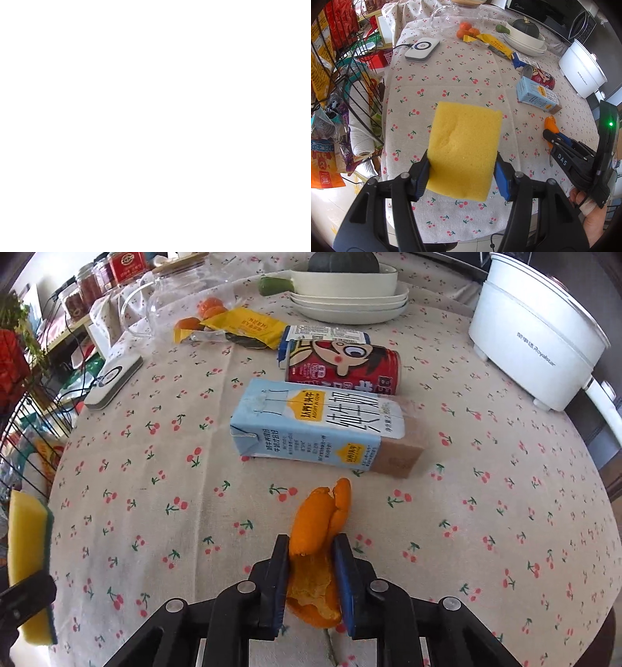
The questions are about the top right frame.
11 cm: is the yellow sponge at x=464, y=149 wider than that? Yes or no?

No

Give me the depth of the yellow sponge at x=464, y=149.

The yellow sponge at x=464, y=149 lies at roughly 97 mm from the camera.

